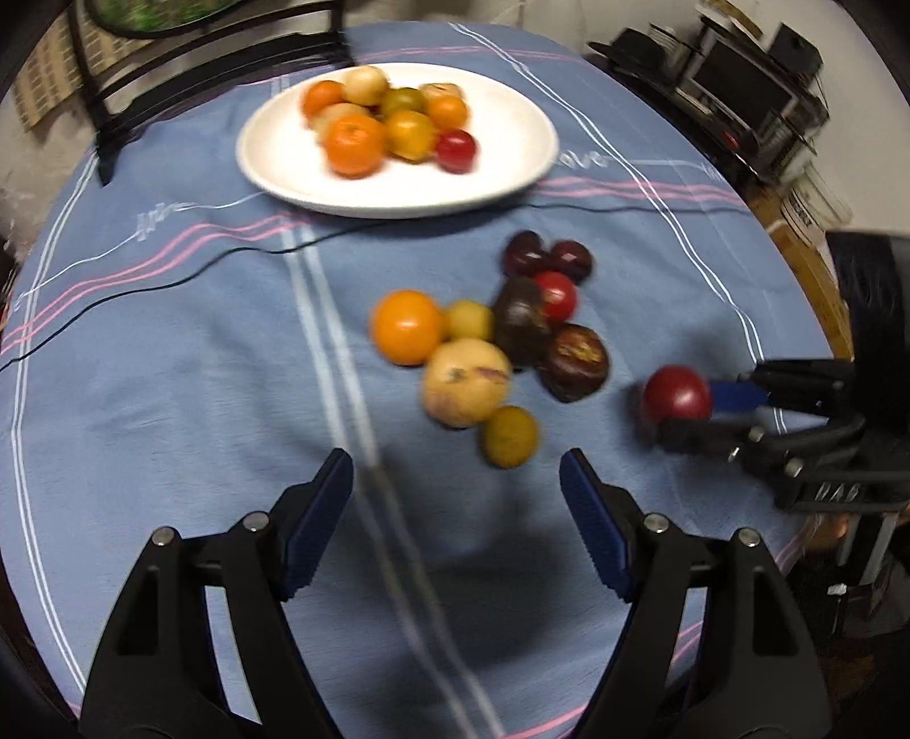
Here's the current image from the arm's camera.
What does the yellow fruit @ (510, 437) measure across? about 2.5 cm
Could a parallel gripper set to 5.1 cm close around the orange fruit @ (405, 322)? yep
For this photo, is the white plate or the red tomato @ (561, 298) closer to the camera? the red tomato
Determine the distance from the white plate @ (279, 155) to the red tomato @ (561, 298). about 23.5 cm
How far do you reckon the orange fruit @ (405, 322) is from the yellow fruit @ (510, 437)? about 6.9 cm
